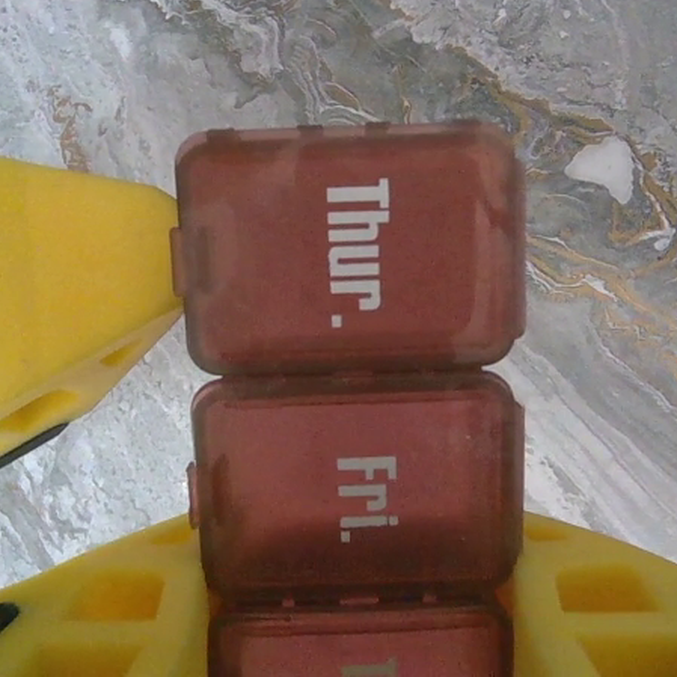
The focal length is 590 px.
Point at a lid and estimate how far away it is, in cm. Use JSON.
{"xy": [338, 248], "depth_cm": 6.6}
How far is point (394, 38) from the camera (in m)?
0.210
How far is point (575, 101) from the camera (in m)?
0.188
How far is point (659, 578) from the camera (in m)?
0.067
